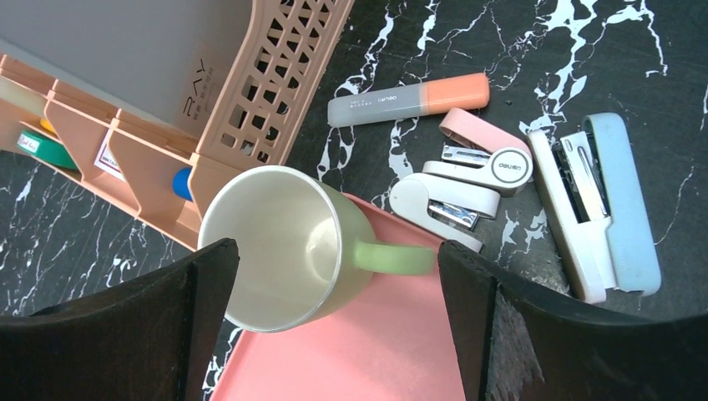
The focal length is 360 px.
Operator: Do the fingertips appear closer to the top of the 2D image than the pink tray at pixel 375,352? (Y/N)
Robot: Y
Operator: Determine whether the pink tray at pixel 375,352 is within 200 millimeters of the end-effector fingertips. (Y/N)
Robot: Y
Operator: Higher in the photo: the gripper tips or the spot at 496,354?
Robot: the gripper tips
